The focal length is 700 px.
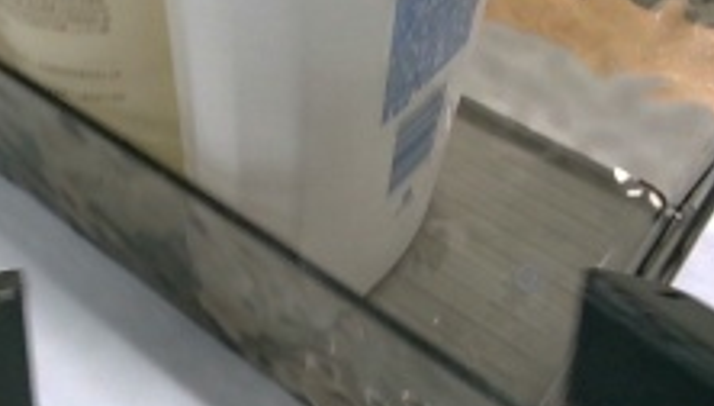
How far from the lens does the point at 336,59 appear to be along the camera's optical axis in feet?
0.475

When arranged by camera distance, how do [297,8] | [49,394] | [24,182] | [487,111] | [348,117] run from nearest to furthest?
[297,8]
[348,117]
[49,394]
[24,182]
[487,111]

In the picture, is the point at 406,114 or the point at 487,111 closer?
the point at 406,114

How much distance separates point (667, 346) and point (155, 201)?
0.130 meters

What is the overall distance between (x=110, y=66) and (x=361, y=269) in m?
0.096

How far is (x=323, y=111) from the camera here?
6.01 inches

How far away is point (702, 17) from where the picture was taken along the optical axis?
9.32 inches

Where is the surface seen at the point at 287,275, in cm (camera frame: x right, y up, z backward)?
(-1.6, -1.6, -15.8)

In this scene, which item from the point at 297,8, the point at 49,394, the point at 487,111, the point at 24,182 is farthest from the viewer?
the point at 487,111

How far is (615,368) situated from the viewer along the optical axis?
0.294ft

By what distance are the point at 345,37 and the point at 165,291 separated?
0.387 ft

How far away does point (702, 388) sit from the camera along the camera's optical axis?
3.02 inches

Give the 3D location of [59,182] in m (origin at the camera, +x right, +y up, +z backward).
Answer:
(-0.096, 0.007, -0.216)

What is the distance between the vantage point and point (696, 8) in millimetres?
236

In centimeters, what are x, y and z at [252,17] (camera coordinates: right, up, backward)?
(-2.0, 3.4, -13.3)

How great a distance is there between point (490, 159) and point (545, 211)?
0.029 meters

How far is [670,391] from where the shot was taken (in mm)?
81

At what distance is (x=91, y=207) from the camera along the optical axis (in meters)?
0.214

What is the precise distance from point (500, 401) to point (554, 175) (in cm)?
15.6

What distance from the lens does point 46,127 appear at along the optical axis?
19.3 cm

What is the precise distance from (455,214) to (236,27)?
14.8cm

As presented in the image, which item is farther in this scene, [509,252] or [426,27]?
[509,252]

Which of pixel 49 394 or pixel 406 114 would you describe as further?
pixel 49 394
